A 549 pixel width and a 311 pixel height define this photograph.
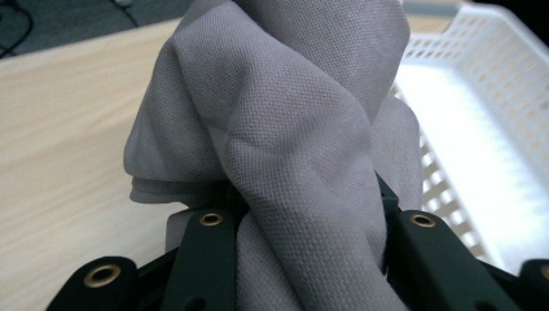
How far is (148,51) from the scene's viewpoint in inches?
12.67

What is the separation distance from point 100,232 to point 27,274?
0.155 feet

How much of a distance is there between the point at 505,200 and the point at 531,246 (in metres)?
0.049

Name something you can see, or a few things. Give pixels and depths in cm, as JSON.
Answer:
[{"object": "bunched grey knit cloth", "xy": [285, 130], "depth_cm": 6.5}]

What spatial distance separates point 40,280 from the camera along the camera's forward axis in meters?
0.189

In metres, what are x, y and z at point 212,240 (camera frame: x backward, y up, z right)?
(-0.068, -0.020, -0.015)

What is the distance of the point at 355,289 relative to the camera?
0.175ft

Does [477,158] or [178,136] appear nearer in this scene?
[178,136]

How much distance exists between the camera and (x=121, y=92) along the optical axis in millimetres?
284

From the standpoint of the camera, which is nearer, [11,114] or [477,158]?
[11,114]

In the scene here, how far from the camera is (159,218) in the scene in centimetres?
22.5

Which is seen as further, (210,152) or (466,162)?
(466,162)

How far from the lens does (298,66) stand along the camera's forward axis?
0.067 m

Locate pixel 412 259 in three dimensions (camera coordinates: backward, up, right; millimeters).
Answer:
(-64, -24, 32)

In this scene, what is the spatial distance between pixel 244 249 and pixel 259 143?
0.026 m

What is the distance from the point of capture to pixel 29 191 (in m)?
0.218

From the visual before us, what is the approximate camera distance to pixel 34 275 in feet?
0.622
